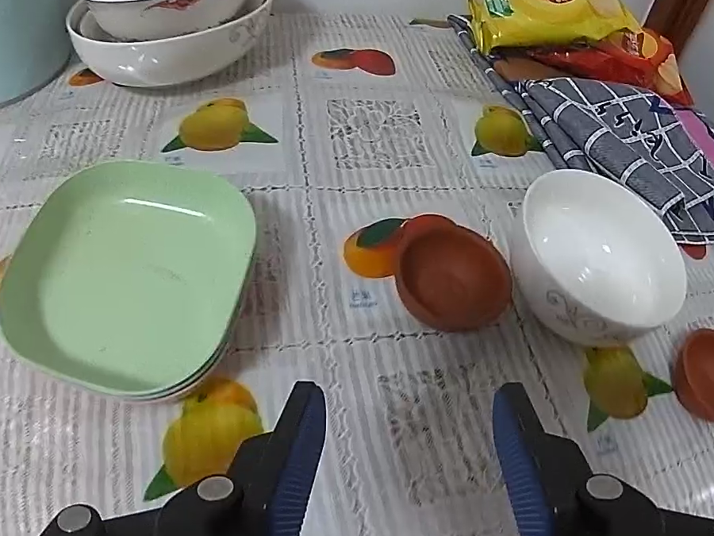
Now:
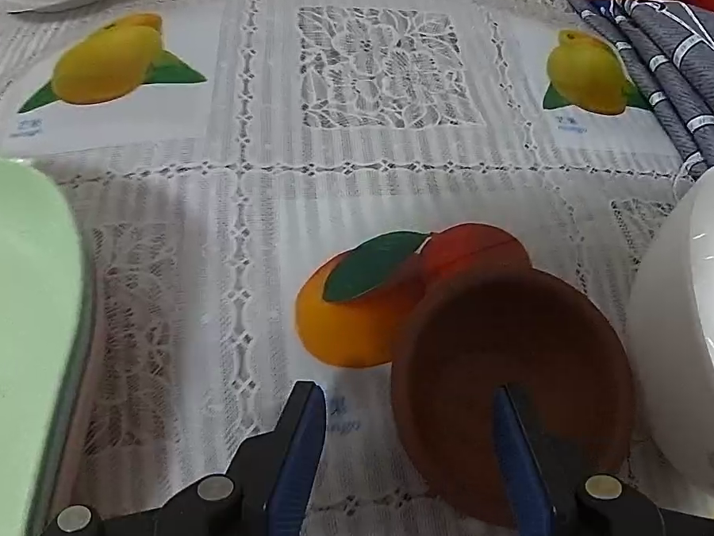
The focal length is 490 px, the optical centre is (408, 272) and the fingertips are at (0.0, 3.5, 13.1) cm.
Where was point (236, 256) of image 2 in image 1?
[309, 229]
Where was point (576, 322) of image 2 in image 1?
[482, 254]
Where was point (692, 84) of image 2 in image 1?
[566, 132]
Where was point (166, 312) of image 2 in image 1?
[276, 252]
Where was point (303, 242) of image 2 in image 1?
[343, 223]
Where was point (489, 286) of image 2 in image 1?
[434, 232]
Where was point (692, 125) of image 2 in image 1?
[566, 157]
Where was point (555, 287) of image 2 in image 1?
[469, 235]
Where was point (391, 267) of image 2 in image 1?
[388, 233]
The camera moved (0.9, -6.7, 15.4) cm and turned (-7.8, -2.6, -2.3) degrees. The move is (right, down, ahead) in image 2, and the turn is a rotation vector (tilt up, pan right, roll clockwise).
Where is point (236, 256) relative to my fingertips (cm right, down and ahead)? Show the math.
Same point in image 1: (309, 229)
Lens distortion: small
Without the rotation = (309, 229) rotated by (7.8, 2.6, 2.3) degrees = (333, 158)
Parallax in y = 158 - 256 = -98 px
Pixels from centre = 158 - 272 = -114 px
Depth = (focal length * move down - pixels from centre * move ahead) / parallax = (490 * (-6.7) - (-114) * 15.4) / (-98) = (-3283 - (-1755.6)) / (-98) = -1527.4 / (-98) = 15.6 cm
Right of the camera ≈ -5.7 cm
Down from the camera ≈ -0.5 cm
Offset = (right, down, depth) - fingertips = (-5.7, -0.5, 15.6) - (0.0, 3.5, 13.1) = (-5.7, -4.0, 2.5) cm
Between the fingers? no
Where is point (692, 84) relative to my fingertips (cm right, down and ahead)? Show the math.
Same point in image 1: (566, 132)
Lens distortion: too large to triangulate
Depth ≈ 20.8 cm
Right of the camera ≈ 14.7 cm
Down from the camera ≈ -9.7 cm
Offset = (right, down, depth) - fingertips = (14.7, -9.7, 20.8) - (0.0, 3.5, 13.1) = (14.7, -13.2, 7.7) cm
Between the fingers? no
